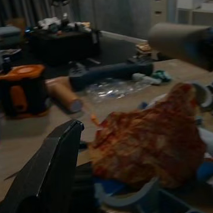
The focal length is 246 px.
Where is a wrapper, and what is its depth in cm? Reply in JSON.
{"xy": [151, 144], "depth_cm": 29.1}
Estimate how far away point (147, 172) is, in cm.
28.4
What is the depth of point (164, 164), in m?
0.29
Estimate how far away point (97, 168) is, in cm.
29.1
